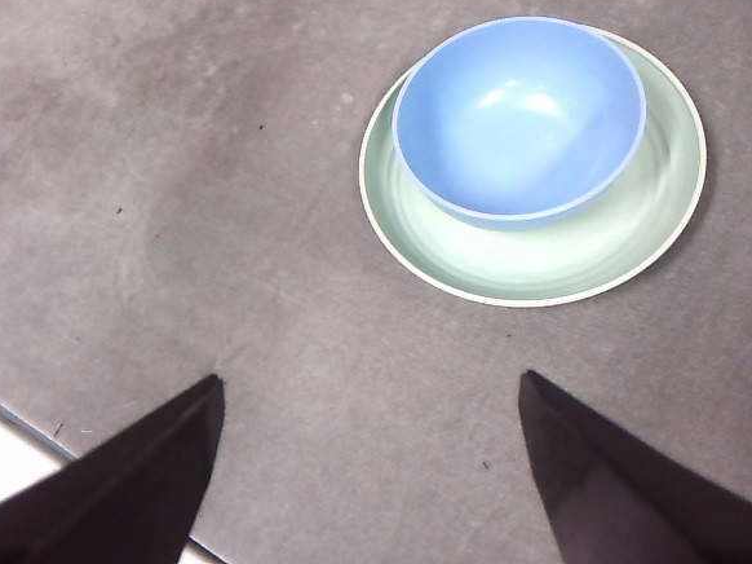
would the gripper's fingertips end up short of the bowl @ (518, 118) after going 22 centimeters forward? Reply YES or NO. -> YES
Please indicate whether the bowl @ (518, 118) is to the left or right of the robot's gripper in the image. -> right
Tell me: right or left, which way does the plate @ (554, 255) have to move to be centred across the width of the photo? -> left
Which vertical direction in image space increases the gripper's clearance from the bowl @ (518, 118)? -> down
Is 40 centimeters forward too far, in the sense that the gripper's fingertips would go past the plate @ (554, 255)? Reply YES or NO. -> YES
